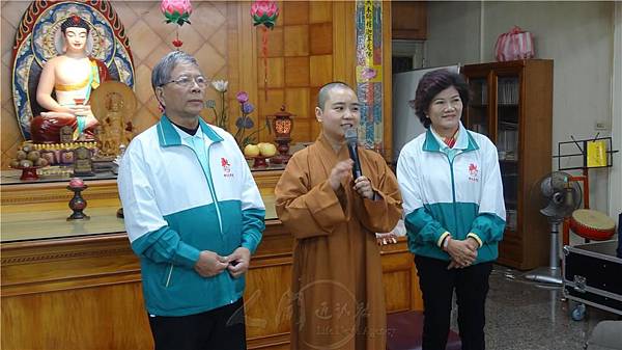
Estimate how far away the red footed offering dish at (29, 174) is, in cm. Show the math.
Edge pixels: (20, 177), (39, 176)
Physical size ≈ 11.9 cm
Apparent size = √((39 − 20)² + (177 − 176)²) = 19 px
Focal length ≈ 630 px
Depth = focal length × physical size / apparent size = 630 × 11.9 / 19 = 394.6 cm
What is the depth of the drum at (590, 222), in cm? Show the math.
Edge pixels: (569, 221), (615, 227)
Physical size ≈ 34.3 cm
Apparent size = √((615 − 569)² + (227 − 221)²) = 46 px
Depth = focal length × physical size / apparent size = 630 × 34.3 / 46 = 469.8 cm
